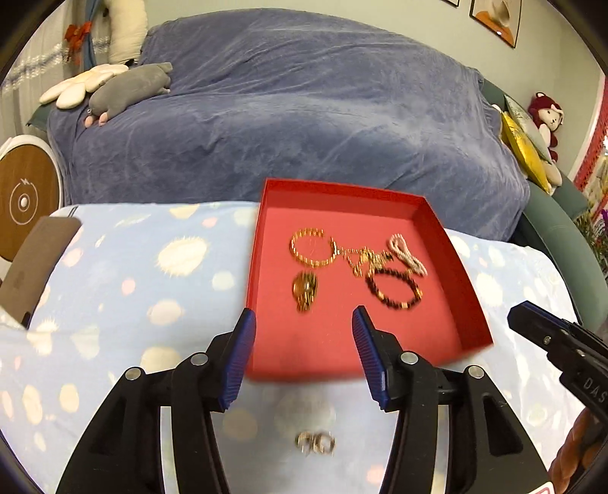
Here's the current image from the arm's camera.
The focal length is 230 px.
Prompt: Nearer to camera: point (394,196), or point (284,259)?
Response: point (284,259)

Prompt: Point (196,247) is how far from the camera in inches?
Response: ~10.5 inches

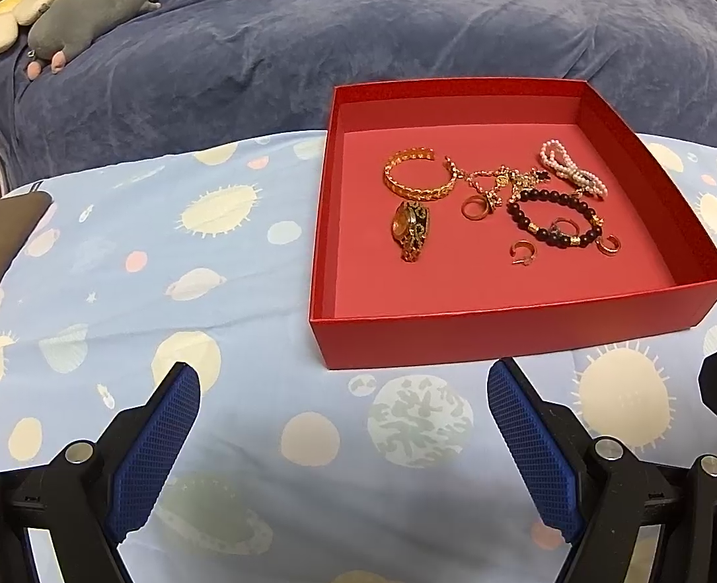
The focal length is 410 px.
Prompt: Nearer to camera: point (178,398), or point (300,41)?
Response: point (178,398)

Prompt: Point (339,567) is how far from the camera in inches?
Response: ~6.1 inches

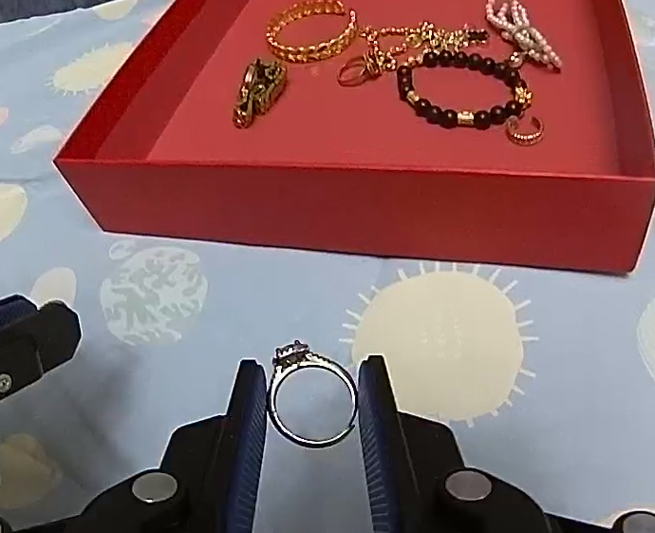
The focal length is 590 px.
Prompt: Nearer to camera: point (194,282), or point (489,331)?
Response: point (489,331)

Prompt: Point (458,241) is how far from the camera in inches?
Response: ~8.2 inches

